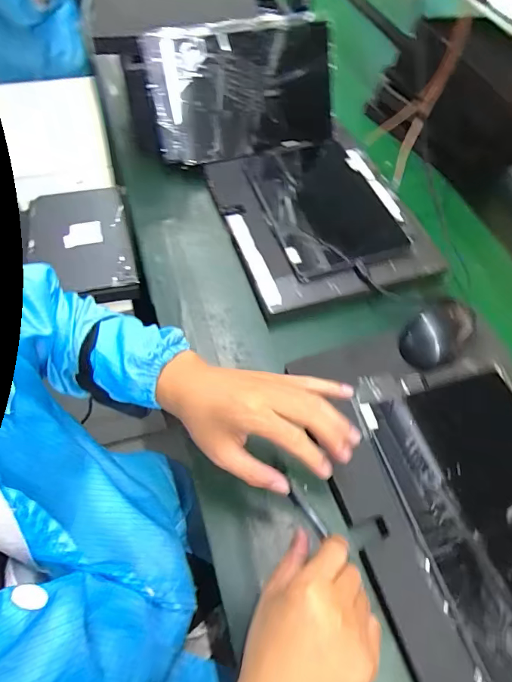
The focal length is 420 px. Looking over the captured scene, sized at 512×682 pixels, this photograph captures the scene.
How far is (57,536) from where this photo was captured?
308 millimetres

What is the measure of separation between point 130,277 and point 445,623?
0.593 meters

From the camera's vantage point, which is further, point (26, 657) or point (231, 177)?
point (231, 177)

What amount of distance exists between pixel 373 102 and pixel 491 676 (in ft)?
2.686

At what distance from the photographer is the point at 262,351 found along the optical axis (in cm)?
51.5

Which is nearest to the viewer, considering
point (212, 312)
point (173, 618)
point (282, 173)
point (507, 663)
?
point (507, 663)

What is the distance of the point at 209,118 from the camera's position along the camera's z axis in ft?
2.067

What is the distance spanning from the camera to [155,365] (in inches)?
15.17

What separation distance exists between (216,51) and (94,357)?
45.9cm

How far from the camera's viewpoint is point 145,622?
0.403m

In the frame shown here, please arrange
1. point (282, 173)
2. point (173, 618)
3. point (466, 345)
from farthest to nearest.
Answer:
point (282, 173) > point (466, 345) > point (173, 618)

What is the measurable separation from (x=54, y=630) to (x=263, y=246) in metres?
0.469

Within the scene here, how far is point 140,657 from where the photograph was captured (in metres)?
0.401

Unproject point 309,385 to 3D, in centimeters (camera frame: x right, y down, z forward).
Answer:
(4.9, 4.1, 38.6)

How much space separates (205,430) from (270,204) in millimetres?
356

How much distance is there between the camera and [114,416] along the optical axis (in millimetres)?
957

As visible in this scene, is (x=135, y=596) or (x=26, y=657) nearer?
(x=26, y=657)

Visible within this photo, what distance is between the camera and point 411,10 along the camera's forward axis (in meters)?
1.126

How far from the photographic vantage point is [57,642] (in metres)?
0.261

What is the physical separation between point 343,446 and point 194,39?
0.568m

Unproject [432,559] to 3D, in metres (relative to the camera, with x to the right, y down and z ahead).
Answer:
(0.160, 0.198, 0.381)

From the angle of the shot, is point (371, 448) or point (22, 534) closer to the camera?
point (22, 534)

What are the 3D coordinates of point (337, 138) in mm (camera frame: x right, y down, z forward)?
(131, -327, 679)
